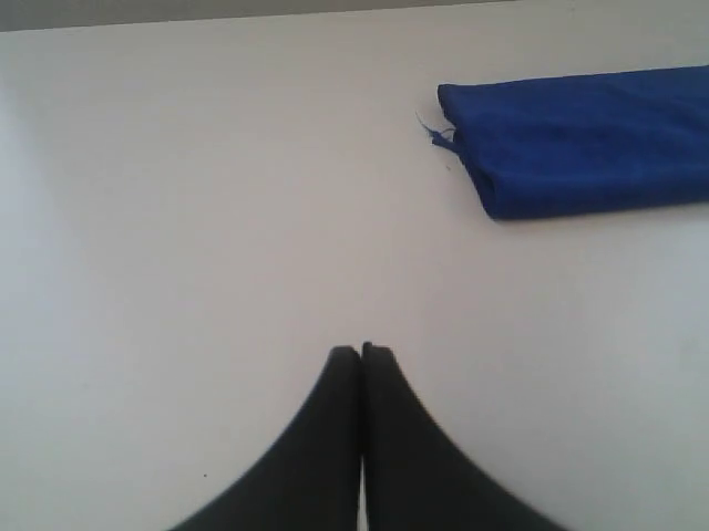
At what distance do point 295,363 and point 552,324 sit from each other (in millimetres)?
141

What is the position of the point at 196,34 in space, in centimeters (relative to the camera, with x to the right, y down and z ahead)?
(-18.1, -23.9, 63.7)

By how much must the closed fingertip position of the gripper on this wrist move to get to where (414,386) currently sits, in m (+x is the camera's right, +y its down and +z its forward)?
(0.029, 0.040, 0.151)

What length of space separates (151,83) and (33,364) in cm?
34.1

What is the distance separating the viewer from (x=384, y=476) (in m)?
0.073

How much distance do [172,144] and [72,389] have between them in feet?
0.778

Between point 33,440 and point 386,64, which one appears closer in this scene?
point 33,440

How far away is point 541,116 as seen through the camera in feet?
1.456

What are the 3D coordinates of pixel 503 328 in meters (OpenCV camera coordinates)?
(0.082, 0.048, 0.298)

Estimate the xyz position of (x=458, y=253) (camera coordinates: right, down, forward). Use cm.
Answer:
(6.7, 0.8, 34.4)

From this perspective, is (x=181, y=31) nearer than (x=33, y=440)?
No

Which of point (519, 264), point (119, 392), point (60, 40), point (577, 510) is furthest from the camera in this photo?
point (60, 40)

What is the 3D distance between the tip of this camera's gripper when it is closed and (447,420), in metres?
0.152

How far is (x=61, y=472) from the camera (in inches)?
9.39

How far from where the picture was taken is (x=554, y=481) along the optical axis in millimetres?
234

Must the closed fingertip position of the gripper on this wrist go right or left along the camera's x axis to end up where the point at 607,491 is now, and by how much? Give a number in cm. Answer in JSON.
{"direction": "right", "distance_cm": 10.5}

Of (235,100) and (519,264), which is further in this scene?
(235,100)

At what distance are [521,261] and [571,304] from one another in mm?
41

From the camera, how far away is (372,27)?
0.645m

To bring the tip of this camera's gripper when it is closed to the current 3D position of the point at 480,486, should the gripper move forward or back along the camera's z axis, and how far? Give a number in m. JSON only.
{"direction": "back", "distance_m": 0.051}

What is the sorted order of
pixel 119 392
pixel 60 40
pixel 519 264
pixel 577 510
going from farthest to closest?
pixel 60 40
pixel 519 264
pixel 119 392
pixel 577 510

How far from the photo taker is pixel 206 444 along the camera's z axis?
0.248 metres

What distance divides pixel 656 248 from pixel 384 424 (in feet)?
1.059

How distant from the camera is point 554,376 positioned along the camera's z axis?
274mm

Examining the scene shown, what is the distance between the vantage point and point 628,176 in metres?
0.375

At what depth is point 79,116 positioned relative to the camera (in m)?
0.491

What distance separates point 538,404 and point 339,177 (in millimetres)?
219
